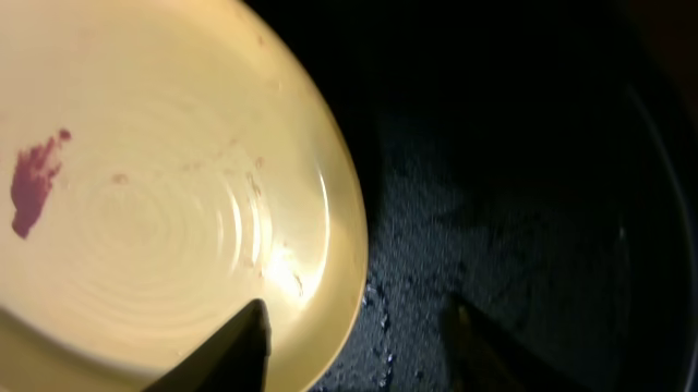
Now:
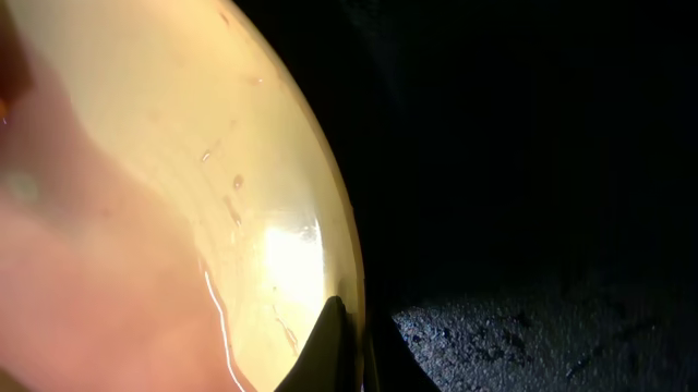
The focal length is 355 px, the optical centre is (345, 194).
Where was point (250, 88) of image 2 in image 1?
[273, 96]
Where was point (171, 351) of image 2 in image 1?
[191, 298]
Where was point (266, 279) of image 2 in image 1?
[277, 239]
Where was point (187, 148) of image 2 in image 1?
[217, 137]
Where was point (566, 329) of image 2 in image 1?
[485, 270]
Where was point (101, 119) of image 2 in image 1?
[142, 110]
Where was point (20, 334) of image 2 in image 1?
[45, 290]
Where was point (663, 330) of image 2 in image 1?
[541, 268]
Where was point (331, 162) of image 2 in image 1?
[333, 154]
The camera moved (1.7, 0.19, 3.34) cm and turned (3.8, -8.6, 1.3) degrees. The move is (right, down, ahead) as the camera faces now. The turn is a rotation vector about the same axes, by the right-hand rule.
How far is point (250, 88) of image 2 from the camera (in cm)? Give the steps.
Match in image 1: (273, 96)
Lens distortion: small
Corrected for the turn = (273, 96) rotated by (-3.8, 8.6, -1.3) degrees = (326, 124)
Shift in x = 326 - 250 = 76 px
Pixels from centre = 326 - 345 = -19 px
Depth = (focal length × move right - pixels from centre × move ahead) / shift = (355 × 1.7 - (-19) × 3.34) / 76 = (603.5 - (-63.46)) / 76 = 666.96 / 76 = 8.8 cm
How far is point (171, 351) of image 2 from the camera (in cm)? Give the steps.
Match in image 1: (191, 298)
Lens distortion: small
Corrected for the turn = (191, 298) rotated by (-3.8, 8.6, -1.3) degrees = (251, 321)
Shift in x = 251 - 171 = 80 px
Pixels from centre = 251 - 345 = -94 px
Depth = (focal length × move right - pixels from centre × move ahead) / shift = (355 × 1.7 - (-94) × 3.34) / 80 = (603.5 - (-313.96)) / 80 = 917.46 / 80 = 11.5 cm
